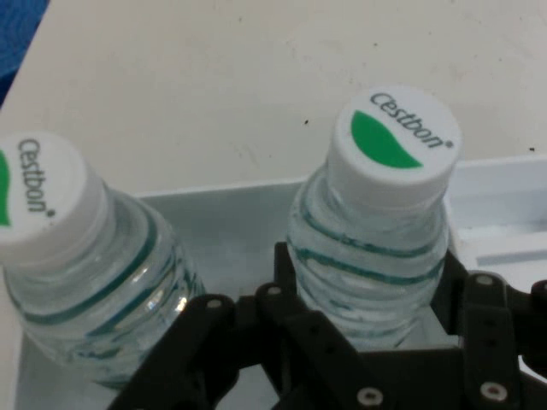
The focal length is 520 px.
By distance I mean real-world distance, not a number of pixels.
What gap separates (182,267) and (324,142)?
20.1 centimetres

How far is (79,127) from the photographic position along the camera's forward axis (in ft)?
1.236

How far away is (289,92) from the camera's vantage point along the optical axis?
0.390m

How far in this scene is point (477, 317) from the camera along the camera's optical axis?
0.119 m

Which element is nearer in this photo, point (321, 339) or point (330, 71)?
point (321, 339)

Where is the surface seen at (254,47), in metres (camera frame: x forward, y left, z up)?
(0.416, 0.016, 0.126)

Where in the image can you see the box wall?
(232, 206)

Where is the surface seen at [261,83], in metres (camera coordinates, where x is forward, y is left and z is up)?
(0.396, 0.010, 0.093)

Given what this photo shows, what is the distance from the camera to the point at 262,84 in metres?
0.395

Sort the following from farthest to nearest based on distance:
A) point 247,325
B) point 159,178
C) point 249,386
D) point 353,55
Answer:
point 353,55 > point 159,178 > point 249,386 > point 247,325

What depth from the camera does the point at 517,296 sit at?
0.148 metres

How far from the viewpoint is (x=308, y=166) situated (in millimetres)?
358

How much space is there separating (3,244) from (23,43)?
1.364ft

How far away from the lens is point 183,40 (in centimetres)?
42.3

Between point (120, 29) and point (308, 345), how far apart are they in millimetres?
391

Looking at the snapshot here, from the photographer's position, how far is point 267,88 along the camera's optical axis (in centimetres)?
39.3

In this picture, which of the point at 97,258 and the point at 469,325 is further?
the point at 97,258

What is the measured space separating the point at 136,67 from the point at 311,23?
0.482 ft
